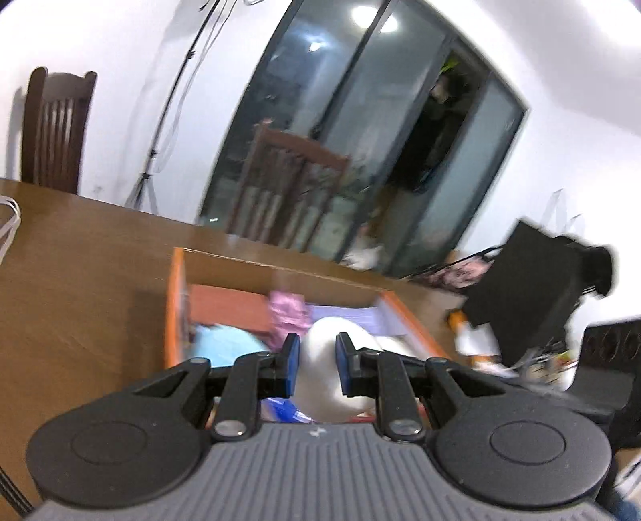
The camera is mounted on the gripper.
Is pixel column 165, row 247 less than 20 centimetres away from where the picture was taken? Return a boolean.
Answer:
false
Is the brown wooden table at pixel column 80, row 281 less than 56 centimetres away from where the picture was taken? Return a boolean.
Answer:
true
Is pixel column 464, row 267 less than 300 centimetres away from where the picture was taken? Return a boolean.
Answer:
true
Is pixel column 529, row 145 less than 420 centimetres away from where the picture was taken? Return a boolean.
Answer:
true
